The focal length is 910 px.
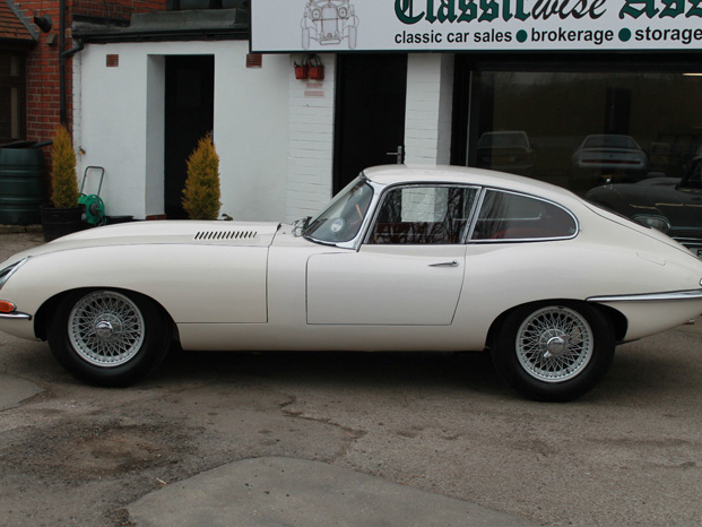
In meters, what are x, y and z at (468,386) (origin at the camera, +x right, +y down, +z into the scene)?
(0.79, 0.83, 6.13)

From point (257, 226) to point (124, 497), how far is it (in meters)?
2.78

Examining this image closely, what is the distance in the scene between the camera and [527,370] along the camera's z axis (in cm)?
572

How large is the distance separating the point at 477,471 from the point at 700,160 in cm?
508

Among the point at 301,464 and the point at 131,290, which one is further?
the point at 131,290

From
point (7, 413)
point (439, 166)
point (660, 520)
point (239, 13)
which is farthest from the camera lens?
point (239, 13)

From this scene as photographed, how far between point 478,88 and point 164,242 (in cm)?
498

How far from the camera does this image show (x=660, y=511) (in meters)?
4.19

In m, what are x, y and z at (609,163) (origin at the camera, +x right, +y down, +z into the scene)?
(2.57, -0.99, 9.02)

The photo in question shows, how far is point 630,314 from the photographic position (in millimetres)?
5661

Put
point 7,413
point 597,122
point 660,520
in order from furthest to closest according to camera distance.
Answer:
point 597,122 → point 7,413 → point 660,520

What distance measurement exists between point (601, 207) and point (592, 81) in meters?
3.27

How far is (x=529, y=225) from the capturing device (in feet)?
19.2

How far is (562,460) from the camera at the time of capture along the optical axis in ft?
15.8

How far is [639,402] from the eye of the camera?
19.3ft

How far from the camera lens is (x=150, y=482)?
4357 mm

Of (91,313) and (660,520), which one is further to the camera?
(91,313)

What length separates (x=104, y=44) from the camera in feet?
41.2

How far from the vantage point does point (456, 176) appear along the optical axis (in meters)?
5.98

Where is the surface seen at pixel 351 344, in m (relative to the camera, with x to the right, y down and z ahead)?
(0.00, 0.51, 5.76)

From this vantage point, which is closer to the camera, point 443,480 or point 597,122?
point 443,480

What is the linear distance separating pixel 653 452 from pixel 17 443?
342 cm

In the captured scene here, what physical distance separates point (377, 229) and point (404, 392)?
1.09 metres
